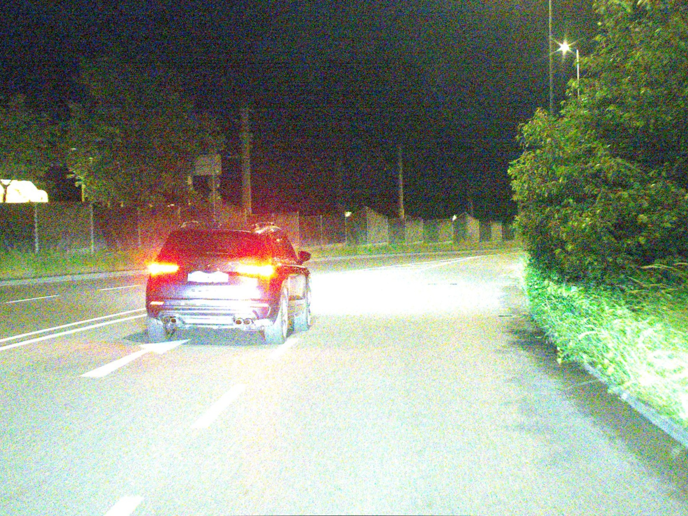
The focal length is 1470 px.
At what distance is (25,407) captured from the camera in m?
12.3

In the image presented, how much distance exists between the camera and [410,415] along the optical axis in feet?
40.3

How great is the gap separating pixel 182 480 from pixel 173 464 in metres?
0.61

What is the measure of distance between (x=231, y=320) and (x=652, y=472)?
9.03 metres

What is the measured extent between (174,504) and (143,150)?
45423mm

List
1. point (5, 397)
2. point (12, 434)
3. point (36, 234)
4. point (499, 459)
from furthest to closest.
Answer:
point (36, 234) > point (5, 397) > point (12, 434) > point (499, 459)

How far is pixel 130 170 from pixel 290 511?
139ft

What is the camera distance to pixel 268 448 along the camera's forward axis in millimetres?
10280

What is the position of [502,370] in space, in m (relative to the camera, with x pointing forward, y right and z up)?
(16.33, 1.76, -1.24)

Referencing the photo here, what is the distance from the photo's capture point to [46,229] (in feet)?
145

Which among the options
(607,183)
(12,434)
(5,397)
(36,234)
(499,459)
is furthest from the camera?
(36,234)

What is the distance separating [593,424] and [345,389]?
3.12m

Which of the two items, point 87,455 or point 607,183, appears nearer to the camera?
point 87,455

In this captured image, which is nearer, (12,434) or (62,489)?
(62,489)

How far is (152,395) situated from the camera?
1337cm

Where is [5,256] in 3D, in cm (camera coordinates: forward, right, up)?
(3778, -868, 4)

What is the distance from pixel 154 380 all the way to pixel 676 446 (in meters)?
5.84

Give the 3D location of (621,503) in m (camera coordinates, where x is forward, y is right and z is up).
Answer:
(8.51, 1.60, -1.41)

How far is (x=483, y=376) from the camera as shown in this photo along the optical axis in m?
15.8

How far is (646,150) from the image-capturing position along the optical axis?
19.6m

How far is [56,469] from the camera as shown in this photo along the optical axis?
30.5ft

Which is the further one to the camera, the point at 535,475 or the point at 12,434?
the point at 12,434

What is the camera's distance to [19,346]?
18032 mm
